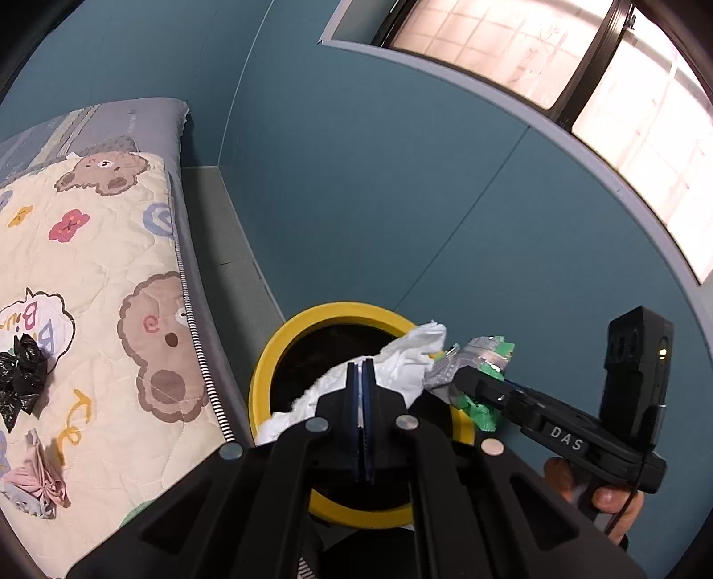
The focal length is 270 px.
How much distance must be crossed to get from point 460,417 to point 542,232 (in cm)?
26.8

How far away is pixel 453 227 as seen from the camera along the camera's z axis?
15.78 inches

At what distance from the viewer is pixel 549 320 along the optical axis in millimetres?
308

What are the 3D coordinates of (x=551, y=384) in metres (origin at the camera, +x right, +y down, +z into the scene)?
(0.284, 0.119, 0.312)

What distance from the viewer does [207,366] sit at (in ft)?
0.862

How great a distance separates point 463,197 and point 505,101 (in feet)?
0.574

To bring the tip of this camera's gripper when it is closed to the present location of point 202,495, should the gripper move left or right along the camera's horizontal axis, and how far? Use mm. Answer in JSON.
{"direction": "left", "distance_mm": 39}

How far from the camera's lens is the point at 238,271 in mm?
993

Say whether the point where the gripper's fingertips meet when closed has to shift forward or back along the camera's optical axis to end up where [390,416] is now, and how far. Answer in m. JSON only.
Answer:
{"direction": "back", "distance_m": 0.045}

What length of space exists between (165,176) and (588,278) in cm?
74.4

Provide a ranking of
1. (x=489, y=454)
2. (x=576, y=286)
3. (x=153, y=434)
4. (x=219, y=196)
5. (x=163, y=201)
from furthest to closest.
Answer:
(x=219, y=196) > (x=163, y=201) > (x=576, y=286) > (x=153, y=434) > (x=489, y=454)

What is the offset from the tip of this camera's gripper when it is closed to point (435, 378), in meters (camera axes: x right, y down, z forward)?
(0.059, 0.022, 0.064)

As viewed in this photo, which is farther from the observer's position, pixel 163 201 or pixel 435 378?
pixel 163 201

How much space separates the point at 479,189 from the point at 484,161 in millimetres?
44

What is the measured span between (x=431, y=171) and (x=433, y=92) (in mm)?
152

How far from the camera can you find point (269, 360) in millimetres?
256

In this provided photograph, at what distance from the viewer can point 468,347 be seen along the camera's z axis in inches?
7.85

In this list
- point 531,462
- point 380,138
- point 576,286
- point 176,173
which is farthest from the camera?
point 176,173

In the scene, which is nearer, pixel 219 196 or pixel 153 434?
pixel 153 434

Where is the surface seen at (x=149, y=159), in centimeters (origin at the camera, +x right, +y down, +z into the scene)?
(-45.5, -31.7, 41.2)

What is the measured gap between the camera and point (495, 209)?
1.117 feet

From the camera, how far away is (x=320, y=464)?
66 millimetres

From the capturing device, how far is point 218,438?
0.688 ft

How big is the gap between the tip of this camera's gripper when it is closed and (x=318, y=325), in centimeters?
19.6

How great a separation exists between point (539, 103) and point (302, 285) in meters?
0.772

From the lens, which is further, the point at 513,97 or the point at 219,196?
the point at 219,196

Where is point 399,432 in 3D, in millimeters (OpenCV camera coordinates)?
(13, 38, 74)
